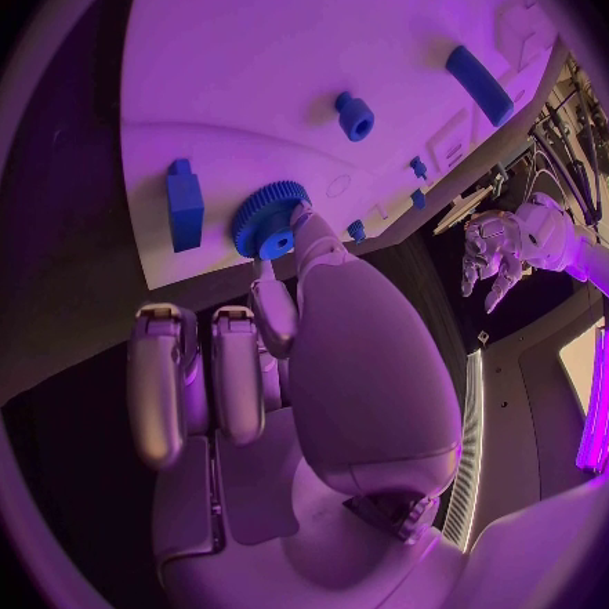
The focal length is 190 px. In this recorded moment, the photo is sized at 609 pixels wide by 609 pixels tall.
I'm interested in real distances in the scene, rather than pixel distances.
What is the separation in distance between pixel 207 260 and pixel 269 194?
0.220ft

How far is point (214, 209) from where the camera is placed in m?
0.095

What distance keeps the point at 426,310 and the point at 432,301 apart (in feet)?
1.259

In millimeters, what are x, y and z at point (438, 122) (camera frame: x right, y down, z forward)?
(116, -126, 105)

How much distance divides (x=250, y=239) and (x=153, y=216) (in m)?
0.061

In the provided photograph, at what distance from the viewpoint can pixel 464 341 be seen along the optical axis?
7.497 ft

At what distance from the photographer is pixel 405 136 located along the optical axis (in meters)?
0.106

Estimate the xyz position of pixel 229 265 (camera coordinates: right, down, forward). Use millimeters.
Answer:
(-66, -27, 156)

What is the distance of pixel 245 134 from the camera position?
6.6 centimetres

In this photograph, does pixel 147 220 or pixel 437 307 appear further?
pixel 437 307

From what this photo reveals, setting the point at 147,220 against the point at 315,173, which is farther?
the point at 315,173

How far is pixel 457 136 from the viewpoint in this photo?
12.1 cm

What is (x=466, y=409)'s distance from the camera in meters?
1.472

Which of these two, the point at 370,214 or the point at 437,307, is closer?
the point at 370,214

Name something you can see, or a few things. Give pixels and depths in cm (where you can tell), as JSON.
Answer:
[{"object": "board", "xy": [260, 78]}, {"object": "blue block", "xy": [185, 202], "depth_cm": 5.5}, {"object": "toothed gear", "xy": [269, 218], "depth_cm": 11.0}]

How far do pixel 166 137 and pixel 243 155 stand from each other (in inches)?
1.46

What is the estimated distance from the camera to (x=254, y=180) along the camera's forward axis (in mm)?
93

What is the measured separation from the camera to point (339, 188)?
14.1cm
